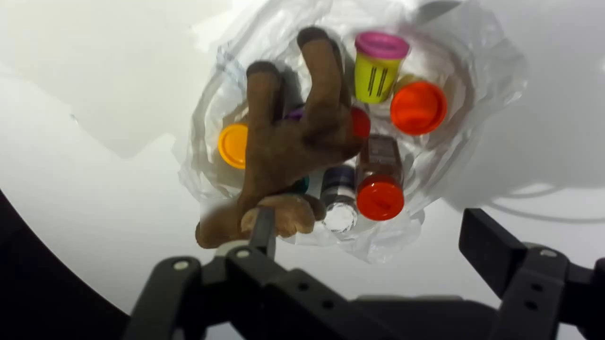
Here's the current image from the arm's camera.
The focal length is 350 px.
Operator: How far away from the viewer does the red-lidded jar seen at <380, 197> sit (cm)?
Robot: It's 32.8 cm away.
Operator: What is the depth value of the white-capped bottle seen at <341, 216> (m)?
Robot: It's roughly 0.374 m from the lens.
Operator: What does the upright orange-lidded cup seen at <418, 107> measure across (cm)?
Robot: 5.3 cm or so.
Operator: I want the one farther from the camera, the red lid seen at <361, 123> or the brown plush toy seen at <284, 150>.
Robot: The red lid sits farther back.
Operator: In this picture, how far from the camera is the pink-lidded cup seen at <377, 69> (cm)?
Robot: 32.3 cm or so.
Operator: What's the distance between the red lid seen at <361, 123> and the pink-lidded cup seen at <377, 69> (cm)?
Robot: That's roughly 6.2 cm.
